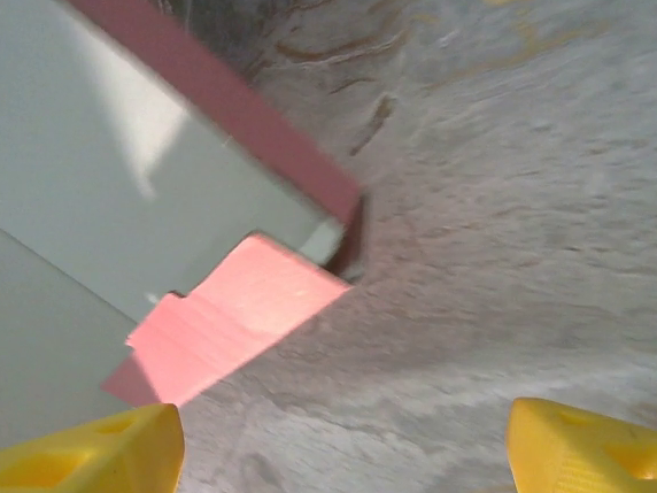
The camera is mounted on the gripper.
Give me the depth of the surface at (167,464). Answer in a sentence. The camera is separated from the surface at (167,464) by 3.5 in.
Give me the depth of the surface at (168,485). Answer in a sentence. The camera is separated from the surface at (168,485) by 3.5 in.
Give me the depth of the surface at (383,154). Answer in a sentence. The camera is separated from the surface at (383,154) by 5.9 in.
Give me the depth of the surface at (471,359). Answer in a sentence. The camera is separated from the surface at (471,359) by 5.8 in.
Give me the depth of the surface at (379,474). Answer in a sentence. The camera is separated from the surface at (379,474) by 7.0 in.
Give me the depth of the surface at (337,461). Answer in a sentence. The camera is separated from the surface at (337,461) by 7.5 in.
